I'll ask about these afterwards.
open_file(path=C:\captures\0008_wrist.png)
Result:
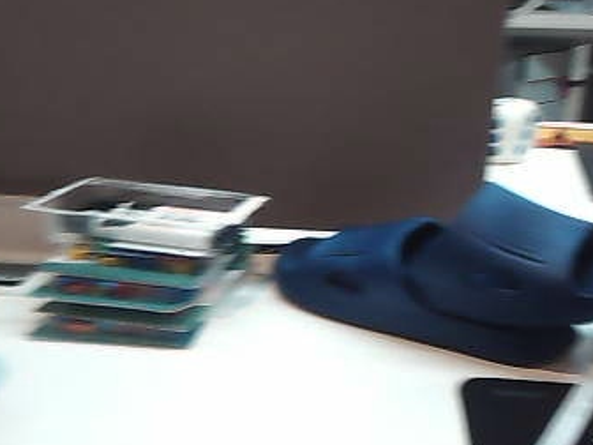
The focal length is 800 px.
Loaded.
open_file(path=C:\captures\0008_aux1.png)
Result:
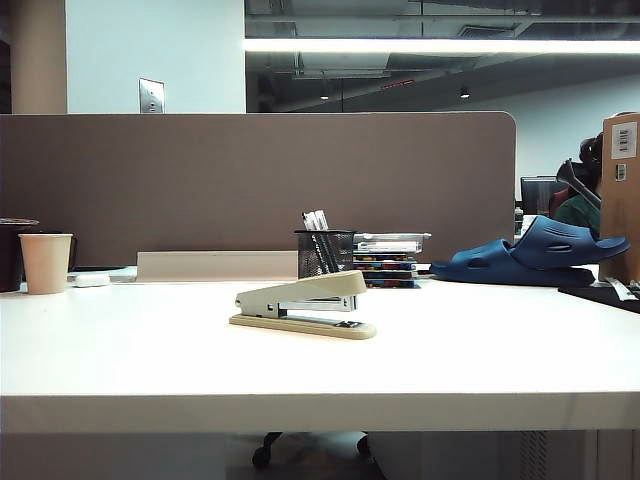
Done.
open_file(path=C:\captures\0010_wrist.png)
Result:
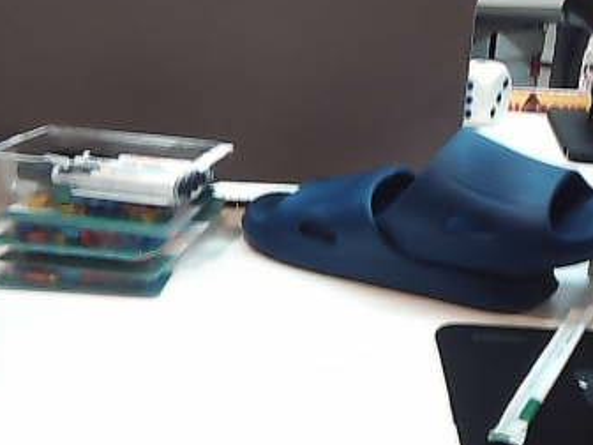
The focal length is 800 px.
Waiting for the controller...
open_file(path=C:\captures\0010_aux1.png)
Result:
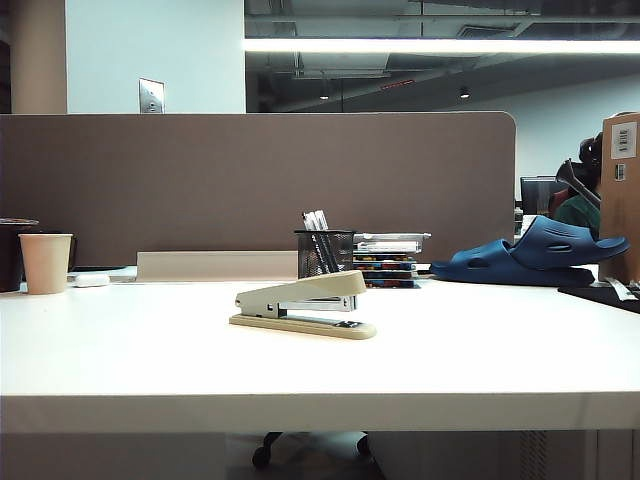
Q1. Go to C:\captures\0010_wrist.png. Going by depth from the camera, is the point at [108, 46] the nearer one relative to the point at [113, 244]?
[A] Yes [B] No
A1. B

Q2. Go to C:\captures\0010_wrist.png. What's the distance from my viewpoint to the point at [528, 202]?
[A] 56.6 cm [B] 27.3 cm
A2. A

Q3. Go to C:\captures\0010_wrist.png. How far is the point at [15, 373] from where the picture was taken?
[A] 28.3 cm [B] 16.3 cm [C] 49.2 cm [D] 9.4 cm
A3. C

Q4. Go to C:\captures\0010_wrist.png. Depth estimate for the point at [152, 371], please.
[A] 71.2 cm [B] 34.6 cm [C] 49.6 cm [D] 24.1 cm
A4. C

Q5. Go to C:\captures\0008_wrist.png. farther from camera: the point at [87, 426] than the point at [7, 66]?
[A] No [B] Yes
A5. A

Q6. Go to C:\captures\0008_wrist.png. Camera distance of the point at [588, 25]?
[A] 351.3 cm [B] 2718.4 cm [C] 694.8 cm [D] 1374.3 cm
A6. A

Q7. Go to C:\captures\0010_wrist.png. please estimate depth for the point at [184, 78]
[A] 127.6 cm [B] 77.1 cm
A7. B

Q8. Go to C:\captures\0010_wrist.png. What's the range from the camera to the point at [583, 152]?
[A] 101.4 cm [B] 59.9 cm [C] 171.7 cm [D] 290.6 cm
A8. A

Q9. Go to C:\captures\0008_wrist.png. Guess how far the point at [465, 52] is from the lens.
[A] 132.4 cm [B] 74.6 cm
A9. B

